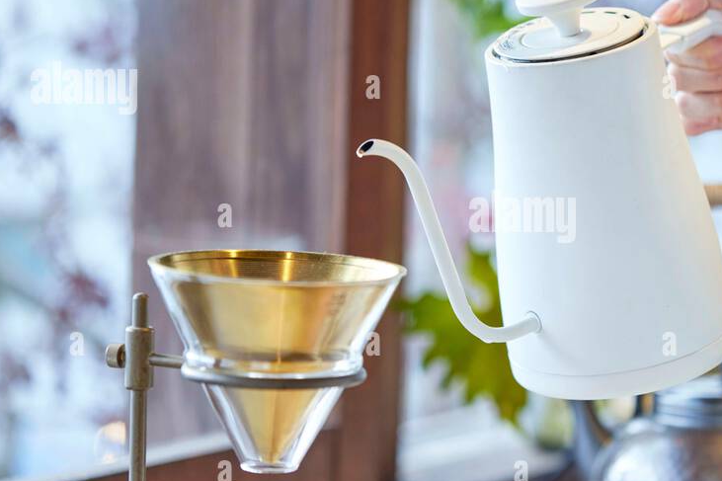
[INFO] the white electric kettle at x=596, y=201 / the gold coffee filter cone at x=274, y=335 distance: 18.8 cm
